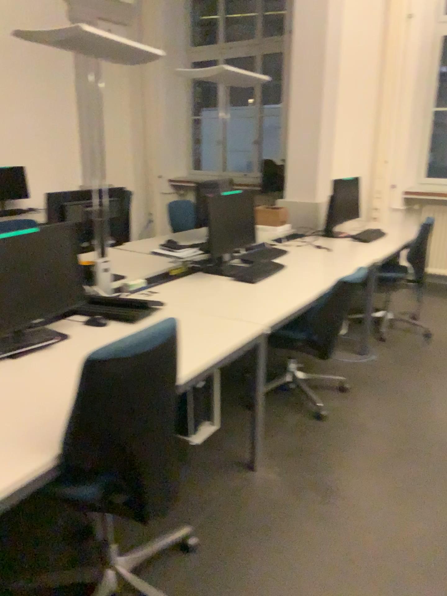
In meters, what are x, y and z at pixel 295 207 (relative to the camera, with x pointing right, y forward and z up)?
(0.70, 4.69, 0.80)

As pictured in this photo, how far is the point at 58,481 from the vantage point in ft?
4.82

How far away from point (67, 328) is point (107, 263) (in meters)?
1.18

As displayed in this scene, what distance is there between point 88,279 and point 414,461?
6.38 feet

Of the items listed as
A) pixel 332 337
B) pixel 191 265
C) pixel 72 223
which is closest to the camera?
pixel 72 223

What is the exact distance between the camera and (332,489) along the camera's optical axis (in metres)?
2.20

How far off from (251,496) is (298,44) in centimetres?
397

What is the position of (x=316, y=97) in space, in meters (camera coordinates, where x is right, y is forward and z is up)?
(0.87, 4.53, 1.79)

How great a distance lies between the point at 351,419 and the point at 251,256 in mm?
1247

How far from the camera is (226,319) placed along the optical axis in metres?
2.21

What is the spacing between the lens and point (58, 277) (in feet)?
6.80

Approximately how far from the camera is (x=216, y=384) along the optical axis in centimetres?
247

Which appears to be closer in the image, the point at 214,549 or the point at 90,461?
the point at 90,461

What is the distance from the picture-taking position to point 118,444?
1.34m

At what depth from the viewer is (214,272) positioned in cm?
296

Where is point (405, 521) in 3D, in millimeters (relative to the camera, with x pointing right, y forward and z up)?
(750, 2018, -945)

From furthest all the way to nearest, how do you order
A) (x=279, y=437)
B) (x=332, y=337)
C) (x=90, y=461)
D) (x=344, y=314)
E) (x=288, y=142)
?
(x=288, y=142)
(x=344, y=314)
(x=332, y=337)
(x=279, y=437)
(x=90, y=461)

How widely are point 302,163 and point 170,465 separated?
3.30 meters

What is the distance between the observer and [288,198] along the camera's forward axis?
479 centimetres

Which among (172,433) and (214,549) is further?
(172,433)

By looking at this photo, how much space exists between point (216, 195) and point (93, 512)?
2.03m

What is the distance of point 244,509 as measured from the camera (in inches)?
81.5

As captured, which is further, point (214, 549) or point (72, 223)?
point (72, 223)
